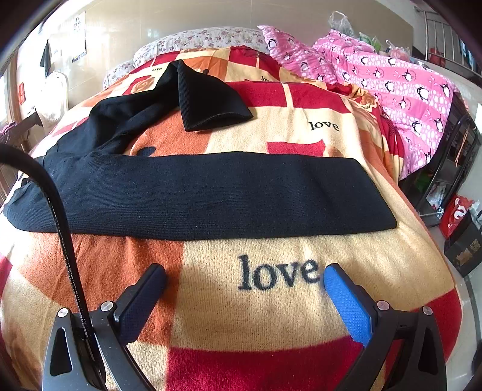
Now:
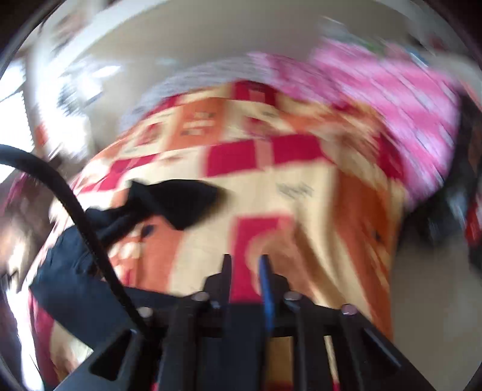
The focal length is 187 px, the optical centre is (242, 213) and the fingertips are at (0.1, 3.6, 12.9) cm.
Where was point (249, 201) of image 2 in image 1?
[278, 128]
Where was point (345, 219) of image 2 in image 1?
[372, 158]
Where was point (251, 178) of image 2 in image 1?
[277, 110]
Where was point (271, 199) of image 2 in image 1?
[300, 130]
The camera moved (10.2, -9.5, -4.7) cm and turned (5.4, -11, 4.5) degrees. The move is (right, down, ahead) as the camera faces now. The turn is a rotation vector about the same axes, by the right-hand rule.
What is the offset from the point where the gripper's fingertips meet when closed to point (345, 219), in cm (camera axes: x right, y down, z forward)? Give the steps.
Match in image 1: (372, 158)
Lens distortion: too large to triangulate
Depth ≈ 26.0 cm
Right of the camera ≈ 16.1 cm
Down from the camera ≈ 1.0 cm
From the fingertips = (right, down, depth) - fingertips = (16.1, 1.0, 26.0) - (0.1, 3.6, 12.9) = (16.0, -2.6, 13.1) cm
Between the fingers? no
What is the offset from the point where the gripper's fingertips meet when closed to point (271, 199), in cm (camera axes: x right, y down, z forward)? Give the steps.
Match in image 1: (300, 130)
Lens distortion: too large to triangulate
Depth ≈ 31.0 cm
Right of the camera = (x - centre x) * depth / focal length = (271 - 242) * 31.0 / 187 = 4.8 cm
Down from the camera = (y - centre y) * depth / focal length = (199 - 213) * 31.0 / 187 = -2.3 cm
From the fingertips = (right, down, depth) - fingertips = (4.8, -2.3, 31.0) - (0.1, 3.6, 12.9) = (4.7, -5.9, 18.1) cm
Between the fingers? no
